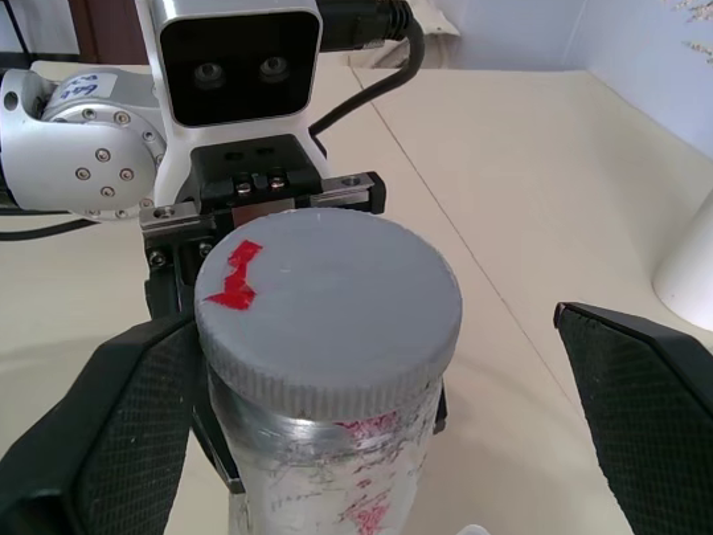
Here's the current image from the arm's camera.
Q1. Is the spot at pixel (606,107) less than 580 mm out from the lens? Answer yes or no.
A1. No.

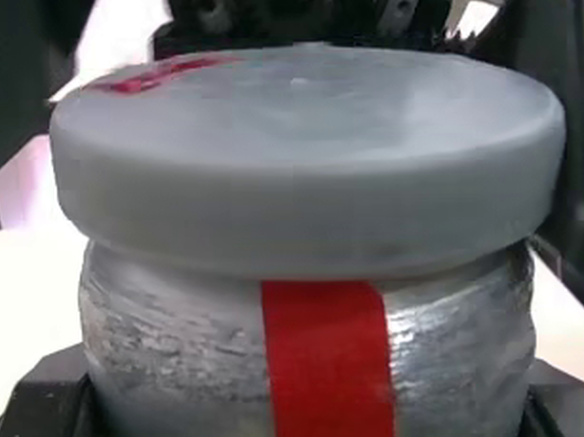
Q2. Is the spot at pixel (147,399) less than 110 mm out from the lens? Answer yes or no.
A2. Yes.

